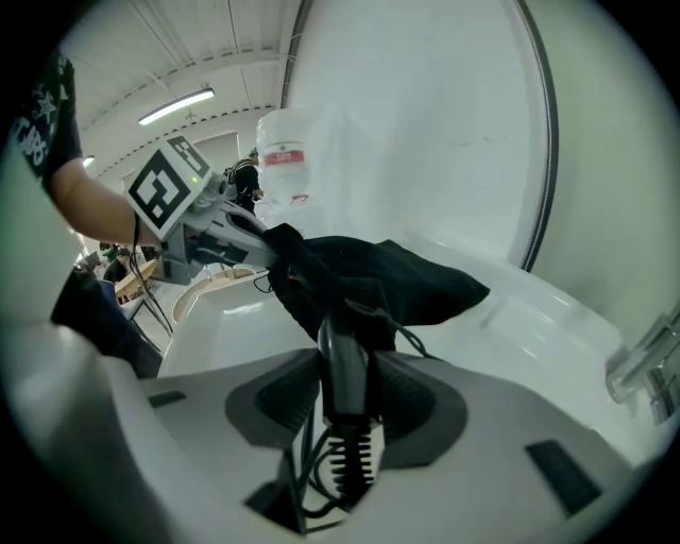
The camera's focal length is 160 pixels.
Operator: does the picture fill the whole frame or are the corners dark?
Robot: the corners are dark, fisheye style
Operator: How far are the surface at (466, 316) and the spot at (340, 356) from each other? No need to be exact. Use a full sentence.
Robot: Measured in 3D, the distance from the surface at (466, 316) to the spot at (340, 356) is 202 mm.
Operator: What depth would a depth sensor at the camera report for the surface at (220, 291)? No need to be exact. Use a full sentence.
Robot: From the look of it, the surface at (220, 291) is 247 mm from the camera.
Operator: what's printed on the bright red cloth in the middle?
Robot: the cloth is black, not red
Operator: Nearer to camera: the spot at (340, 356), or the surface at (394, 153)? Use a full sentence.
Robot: Checking the spot at (340, 356) against the surface at (394, 153), the one with less depth is the spot at (340, 356).
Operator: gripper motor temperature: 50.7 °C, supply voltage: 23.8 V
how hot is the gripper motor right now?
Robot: the gripper motor is at 50.7 °c.
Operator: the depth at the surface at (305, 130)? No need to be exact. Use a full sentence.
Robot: The estimated depth of the surface at (305, 130) from the camera is 627 mm.
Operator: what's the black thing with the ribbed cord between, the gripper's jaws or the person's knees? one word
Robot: jaws
